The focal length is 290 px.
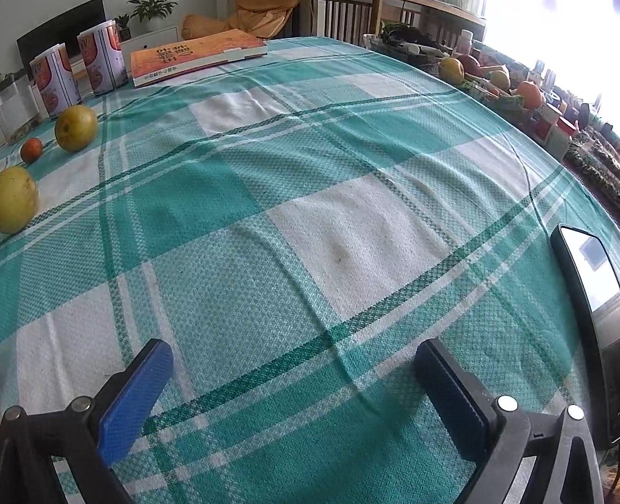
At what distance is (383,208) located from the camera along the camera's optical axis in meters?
0.163

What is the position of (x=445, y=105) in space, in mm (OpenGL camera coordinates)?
(162, 172, -280)

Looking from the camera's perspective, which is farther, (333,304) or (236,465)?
(333,304)

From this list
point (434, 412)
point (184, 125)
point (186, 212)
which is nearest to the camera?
point (434, 412)

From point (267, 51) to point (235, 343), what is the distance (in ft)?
1.401

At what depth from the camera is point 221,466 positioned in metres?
0.079

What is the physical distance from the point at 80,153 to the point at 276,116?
0.197m

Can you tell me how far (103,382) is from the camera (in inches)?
3.62

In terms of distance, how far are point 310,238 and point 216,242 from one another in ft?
0.158

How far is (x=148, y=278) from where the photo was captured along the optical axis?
127 millimetres

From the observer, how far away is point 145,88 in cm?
29.4

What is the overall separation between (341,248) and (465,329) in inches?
2.87

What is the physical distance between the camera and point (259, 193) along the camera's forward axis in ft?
0.544

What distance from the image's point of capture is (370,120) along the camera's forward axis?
0.231 metres

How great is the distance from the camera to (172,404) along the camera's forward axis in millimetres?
92

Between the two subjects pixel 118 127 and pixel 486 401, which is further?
pixel 118 127

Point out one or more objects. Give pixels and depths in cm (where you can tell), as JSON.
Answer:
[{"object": "green fruits", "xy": [12, 205]}, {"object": "phone", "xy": [598, 326]}, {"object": "fruit tray", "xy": [494, 76], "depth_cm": 45.9}]

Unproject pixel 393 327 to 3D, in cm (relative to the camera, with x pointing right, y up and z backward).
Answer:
(3.6, -3.2, -11.8)
